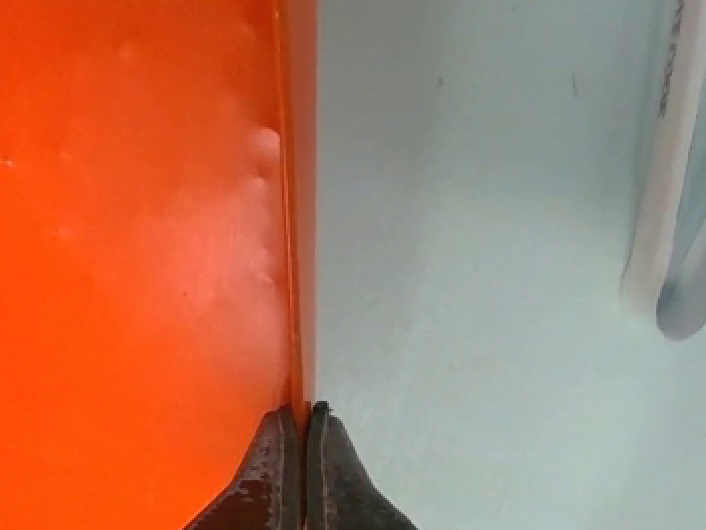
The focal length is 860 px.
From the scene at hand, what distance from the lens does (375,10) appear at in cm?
24.7

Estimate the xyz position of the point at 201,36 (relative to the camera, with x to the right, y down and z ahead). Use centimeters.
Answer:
(-2.9, -4.3, 16.5)

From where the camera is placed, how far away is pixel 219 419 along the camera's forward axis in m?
0.172

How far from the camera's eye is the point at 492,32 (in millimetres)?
252

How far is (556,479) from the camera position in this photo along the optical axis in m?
0.277

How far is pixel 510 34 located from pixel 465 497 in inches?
5.63

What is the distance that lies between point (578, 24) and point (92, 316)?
0.163 meters

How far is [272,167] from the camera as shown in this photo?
16.7 cm

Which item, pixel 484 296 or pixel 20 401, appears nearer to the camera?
pixel 20 401

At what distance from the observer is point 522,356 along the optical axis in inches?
10.59

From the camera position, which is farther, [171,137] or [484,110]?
[484,110]

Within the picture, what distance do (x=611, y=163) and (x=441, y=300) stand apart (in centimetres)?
6.4

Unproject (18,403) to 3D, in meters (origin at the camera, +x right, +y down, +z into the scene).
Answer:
(-0.072, 0.030, 0.180)

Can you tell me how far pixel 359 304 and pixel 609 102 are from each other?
0.094 meters

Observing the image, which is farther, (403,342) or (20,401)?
(403,342)

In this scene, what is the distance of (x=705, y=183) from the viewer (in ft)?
0.869

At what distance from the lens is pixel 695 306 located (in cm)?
27.1

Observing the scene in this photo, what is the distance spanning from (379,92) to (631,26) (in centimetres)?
7.5

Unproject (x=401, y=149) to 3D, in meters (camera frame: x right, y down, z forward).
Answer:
(0.014, -0.033, 0.255)

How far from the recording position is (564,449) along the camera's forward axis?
0.276m

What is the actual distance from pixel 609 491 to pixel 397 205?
11.8cm
